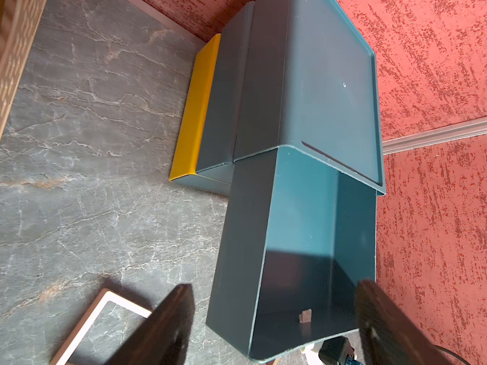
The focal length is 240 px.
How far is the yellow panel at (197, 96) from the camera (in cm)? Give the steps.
True size ≈ 19.5 cm
Opposite edges: (182, 176), (209, 41)
Size in pixels = √((209 - 182)² + (176 - 41)²) = 138 px
Depth = focal length × true size / size in pixels = 240 × 19.5 / 138 = 33.9 cm
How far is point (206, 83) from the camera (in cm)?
32.6
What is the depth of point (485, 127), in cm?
64.1
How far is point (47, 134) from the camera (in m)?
0.255
